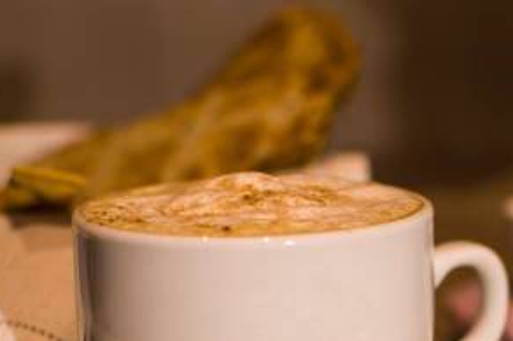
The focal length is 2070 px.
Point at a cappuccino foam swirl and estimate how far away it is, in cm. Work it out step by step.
Pixel: (251, 207)
Edges: (79, 210), (422, 203)
Size in pixels = sqrt((422 - 79)**2 + (210 - 203)**2) = 343 px
Actual size ~ 8.9 cm
Distance from the camera = focal length * actual size / size in pixels = 2070 * 8.9 / 343 = 53.7 cm
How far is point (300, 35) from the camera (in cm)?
69.7
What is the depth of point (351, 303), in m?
0.521
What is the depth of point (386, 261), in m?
0.525
